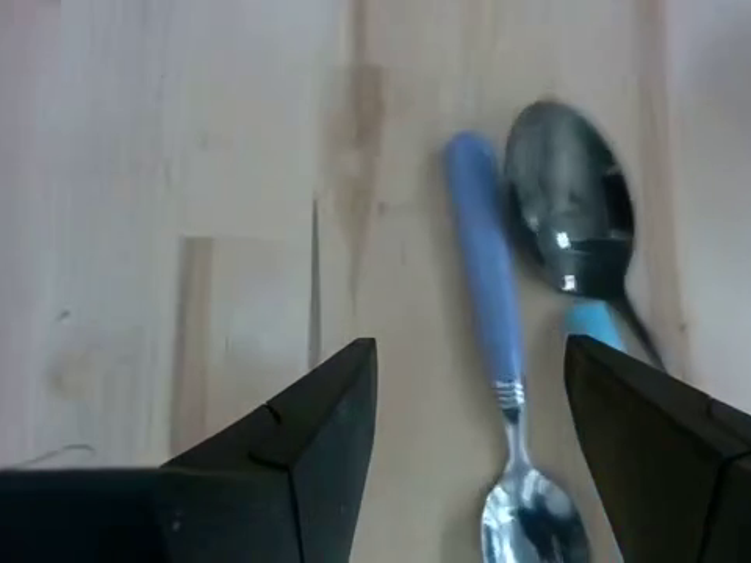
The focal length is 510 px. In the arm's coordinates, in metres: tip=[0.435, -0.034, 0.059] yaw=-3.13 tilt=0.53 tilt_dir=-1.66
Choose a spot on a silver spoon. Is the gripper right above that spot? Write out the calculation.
Silver spoon: pixel (570, 221)
Going straight down, the gripper lands at: (454, 362)
Offset right in the picture ≈ 0.038 m
Offset up in the picture ≈ 0.047 m
Picture right, in the arm's axes = (cos(yaw), sin(yaw)) = (cos(-3.13), sin(-3.13)) = (-1.000, -0.012)
Picture up, in the arm's axes = (-sin(yaw), cos(yaw)) = (0.012, -1.000)
Move = offset right * picture right + offset up * picture up = 0.038 * (-1.000, -0.012) + 0.047 * (0.012, -1.000) = (-0.037, -0.047) m
Goal = tip + move = (0.435, -0.034) + (-0.037, -0.047) = (0.398, -0.081) m
Length of the move = sqrt((-0.037)^2 + (-0.047)^2) = 0.060 m
Lined up (within 0.02 m)? 0.060 >= 0.02, so no
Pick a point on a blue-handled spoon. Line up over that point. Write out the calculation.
Blue-handled spoon: pixel (484, 330)
Going straight down, the gripper lands at: (454, 362)
Offset right in the picture ≈ 0.009 m
Offset up in the picture ≈ 0.011 m
Picture right, in the arm's axes = (cos(yaw), sin(yaw)) = (cos(-3.13), sin(-3.13)) = (-1.000, -0.012)
Picture up, in the arm's axes = (-sin(yaw), cos(yaw)) = (0.012, -1.000)
Move = offset right * picture right + offset up * picture up = 0.009 * (-1.000, -0.012) + 0.011 * (0.012, -1.000) = (-0.009, -0.011) m
Goal = tip + move = (0.435, -0.034) + (-0.009, -0.011) = (0.426, -0.045) m
Length of the move = sqrt((-0.009)^2 + (-0.011)^2) = 0.014 m
Lined up to begin with (within 0.02 m)? 0.014 < 0.02, so yes
